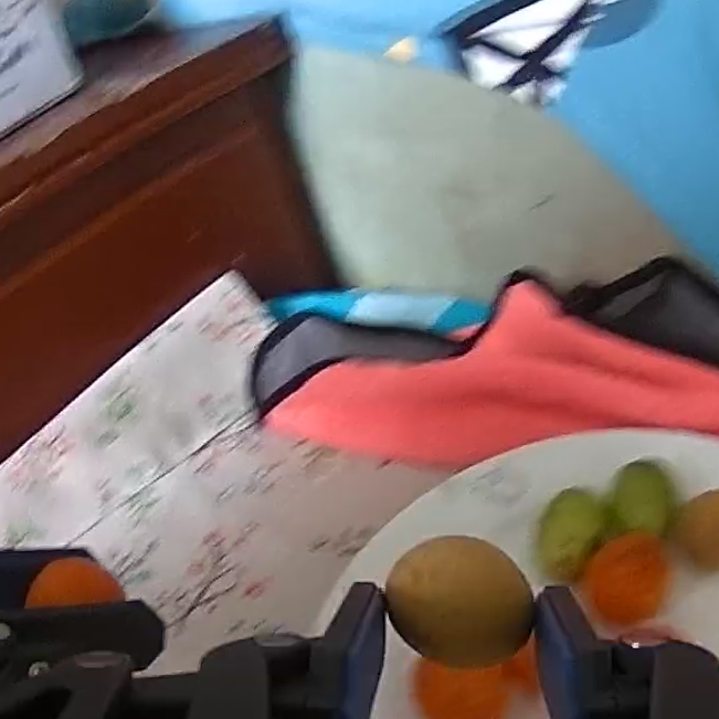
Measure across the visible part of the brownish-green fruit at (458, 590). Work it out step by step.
Physical span ≈ 2.4 cm
Opposite edges: (458, 537), (458, 667)
Apparent span = 667 - 537 = 130 px
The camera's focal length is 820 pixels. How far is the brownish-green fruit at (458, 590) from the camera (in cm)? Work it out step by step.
Depth = focal length × physical span / apparent span = 820 × 2.4 / 130 = 15.1 cm
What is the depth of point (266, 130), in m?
0.494
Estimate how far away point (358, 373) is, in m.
0.377
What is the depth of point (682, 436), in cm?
32.3
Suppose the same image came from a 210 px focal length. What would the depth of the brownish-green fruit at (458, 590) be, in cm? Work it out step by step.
Depth = focal length × physical span / apparent span = 210 × 2.4 / 130 = 3.9 cm
